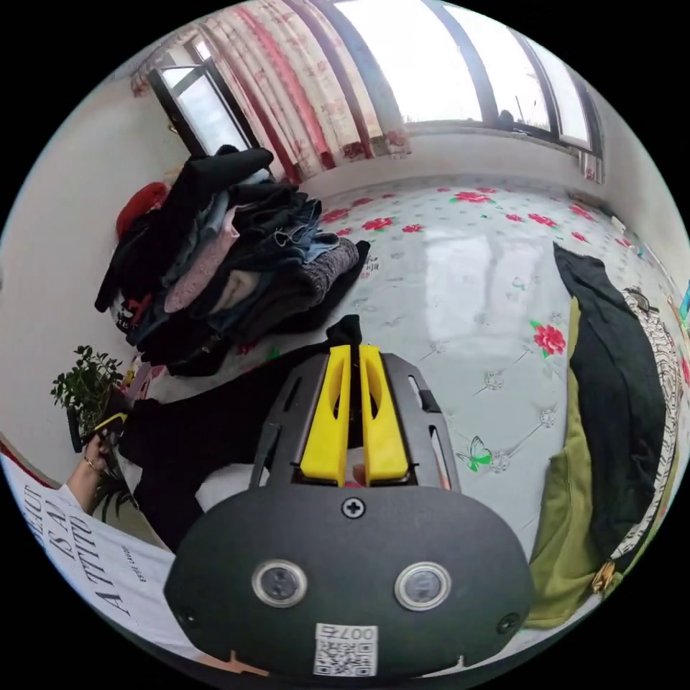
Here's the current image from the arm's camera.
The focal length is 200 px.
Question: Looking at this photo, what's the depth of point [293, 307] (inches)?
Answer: Along the camera's viewing axis, point [293, 307] is 15.3 inches out.

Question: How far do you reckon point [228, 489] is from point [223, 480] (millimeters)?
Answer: Point [228, 489] and point [223, 480] sit about 28 millimeters from each other.

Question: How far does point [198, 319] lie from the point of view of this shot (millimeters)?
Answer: Along the camera's viewing axis, point [198, 319] is 440 millimeters out.

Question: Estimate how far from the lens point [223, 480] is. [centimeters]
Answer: From the viewpoint of this photo, point [223, 480] is 32.4 centimeters away.

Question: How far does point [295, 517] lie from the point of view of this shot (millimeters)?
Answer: Point [295, 517] sits 41 millimeters from the camera.

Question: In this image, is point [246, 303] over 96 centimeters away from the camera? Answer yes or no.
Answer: No.

